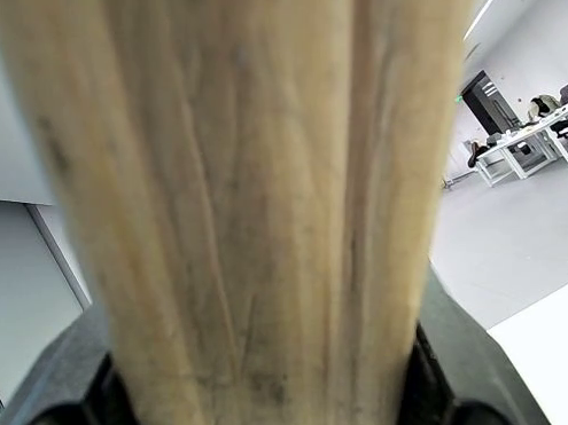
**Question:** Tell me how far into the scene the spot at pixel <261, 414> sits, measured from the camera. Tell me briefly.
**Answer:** Depth: 2.4 in.

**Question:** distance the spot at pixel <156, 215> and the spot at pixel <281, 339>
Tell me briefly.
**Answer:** Just about 1.1 in.

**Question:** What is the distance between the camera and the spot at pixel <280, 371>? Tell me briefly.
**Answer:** Approximately 2.2 in.

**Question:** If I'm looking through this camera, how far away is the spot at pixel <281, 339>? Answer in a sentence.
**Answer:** It's about 2.2 in away.

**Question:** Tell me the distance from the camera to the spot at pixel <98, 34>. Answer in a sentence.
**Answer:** The depth is 1.5 in.

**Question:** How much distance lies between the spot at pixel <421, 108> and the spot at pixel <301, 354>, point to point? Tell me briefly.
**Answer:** approx 1.6 in

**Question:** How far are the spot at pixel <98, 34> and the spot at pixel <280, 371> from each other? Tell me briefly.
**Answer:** Around 2.1 in, point to point.

